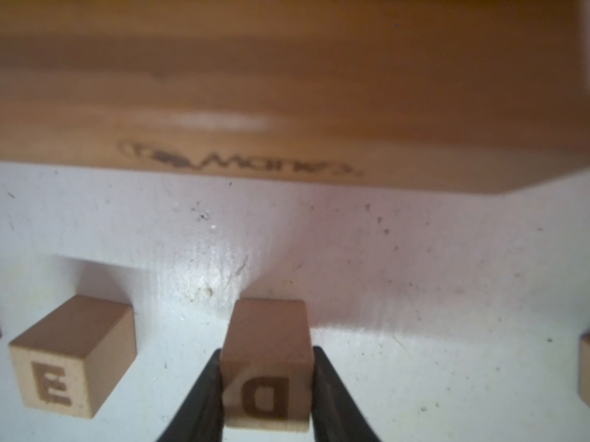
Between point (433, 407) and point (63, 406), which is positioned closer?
point (63, 406)

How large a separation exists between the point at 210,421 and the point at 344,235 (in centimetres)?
7.2

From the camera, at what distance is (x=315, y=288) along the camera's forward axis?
104 millimetres

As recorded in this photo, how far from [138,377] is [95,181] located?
96 millimetres

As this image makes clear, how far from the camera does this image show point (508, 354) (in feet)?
0.362

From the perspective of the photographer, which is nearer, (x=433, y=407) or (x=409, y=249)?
(x=409, y=249)

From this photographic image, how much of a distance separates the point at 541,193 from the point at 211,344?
139mm

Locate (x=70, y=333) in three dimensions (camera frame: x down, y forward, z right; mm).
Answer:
(42, 89, -89)

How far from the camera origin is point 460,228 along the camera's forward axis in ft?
0.314

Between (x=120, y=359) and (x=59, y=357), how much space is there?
26 millimetres

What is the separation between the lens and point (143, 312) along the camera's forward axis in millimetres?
110

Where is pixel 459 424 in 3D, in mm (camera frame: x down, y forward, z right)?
(88, 122, 75)

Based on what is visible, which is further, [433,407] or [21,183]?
[433,407]

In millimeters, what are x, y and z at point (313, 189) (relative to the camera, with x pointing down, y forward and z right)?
(-11, 92, 6)

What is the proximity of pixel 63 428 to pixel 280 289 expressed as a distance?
6.43 inches

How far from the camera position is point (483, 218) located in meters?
0.094

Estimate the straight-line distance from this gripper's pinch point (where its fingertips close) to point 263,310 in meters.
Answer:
0.018

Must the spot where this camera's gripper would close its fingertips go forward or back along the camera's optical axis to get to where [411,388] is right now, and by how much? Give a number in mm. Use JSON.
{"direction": "forward", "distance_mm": 22}

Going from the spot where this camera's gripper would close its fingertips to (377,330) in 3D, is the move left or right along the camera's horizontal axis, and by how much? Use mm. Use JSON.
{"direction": "right", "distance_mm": 43}

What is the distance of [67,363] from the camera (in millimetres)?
82

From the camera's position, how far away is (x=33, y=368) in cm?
8.3

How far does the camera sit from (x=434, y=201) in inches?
3.66

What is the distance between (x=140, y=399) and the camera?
0.127 meters

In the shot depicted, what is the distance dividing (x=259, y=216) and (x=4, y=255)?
0.124 metres

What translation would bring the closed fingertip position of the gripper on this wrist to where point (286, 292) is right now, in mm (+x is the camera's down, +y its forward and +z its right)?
(-22, 10, 5)
